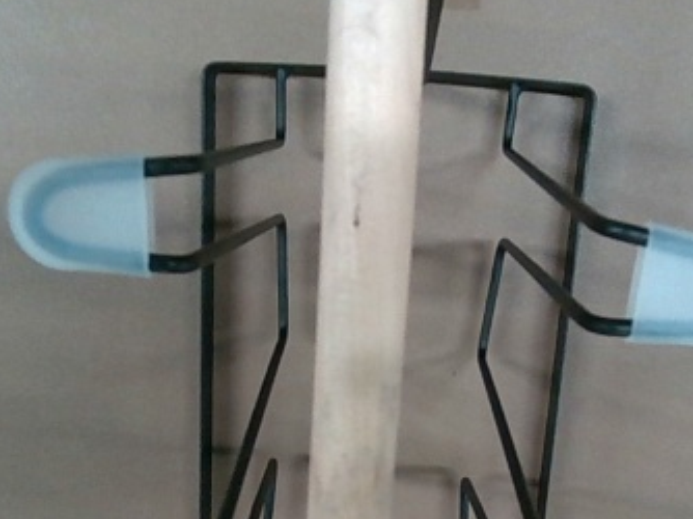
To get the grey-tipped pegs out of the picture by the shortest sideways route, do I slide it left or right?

Left.

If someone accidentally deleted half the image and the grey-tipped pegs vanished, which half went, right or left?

Left.

